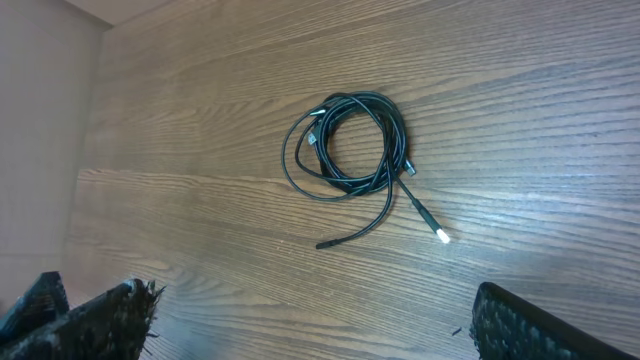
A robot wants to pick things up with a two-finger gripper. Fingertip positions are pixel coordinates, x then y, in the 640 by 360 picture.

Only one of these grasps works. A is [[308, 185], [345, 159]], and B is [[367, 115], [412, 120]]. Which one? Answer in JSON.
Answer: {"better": "A", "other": "finger_hits_object"}

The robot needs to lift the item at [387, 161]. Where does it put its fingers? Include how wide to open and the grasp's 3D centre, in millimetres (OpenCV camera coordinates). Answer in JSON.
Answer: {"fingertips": [[356, 161], [369, 212]], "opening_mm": 63, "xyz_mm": [53, 10, 380]}

